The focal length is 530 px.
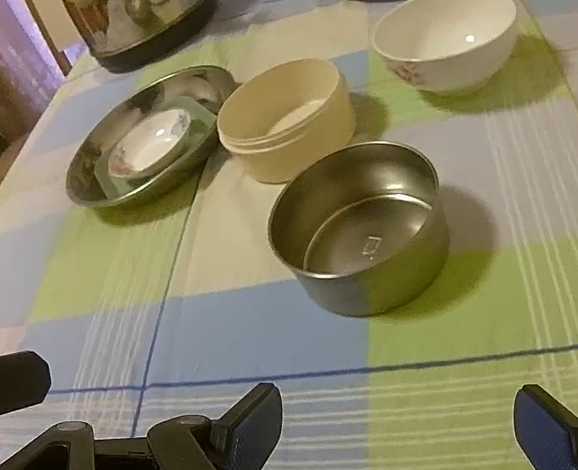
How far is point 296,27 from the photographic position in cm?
65.4

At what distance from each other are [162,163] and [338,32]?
25.4cm

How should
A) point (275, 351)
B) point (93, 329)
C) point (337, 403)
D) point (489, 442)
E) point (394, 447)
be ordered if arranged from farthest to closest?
point (93, 329) → point (275, 351) → point (337, 403) → point (394, 447) → point (489, 442)

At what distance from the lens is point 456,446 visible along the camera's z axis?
0.254m

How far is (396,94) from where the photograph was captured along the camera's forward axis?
1.551 ft

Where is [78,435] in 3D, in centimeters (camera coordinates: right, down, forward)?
(-3.8, 3.4, 8.5)

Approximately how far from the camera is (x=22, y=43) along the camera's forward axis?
6.204 ft

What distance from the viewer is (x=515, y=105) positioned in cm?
40.2

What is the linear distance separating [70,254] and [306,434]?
34.0 cm

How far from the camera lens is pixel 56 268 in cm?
52.3

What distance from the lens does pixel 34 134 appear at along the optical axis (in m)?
0.800

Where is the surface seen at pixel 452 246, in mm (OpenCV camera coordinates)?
(104, 7, 339)

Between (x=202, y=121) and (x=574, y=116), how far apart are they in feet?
1.207

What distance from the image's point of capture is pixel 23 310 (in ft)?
1.652

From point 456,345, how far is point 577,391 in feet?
0.246

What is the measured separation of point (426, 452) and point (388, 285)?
0.099 m

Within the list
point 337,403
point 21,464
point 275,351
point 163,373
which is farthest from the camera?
point 163,373

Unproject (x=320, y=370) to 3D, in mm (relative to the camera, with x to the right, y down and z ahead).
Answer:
(18, 81, 321)

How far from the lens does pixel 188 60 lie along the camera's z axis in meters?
0.720

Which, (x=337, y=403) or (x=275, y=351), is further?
(x=275, y=351)

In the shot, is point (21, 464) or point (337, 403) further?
point (337, 403)

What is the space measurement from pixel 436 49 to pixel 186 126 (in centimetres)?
26.5

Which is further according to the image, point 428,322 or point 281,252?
point 281,252
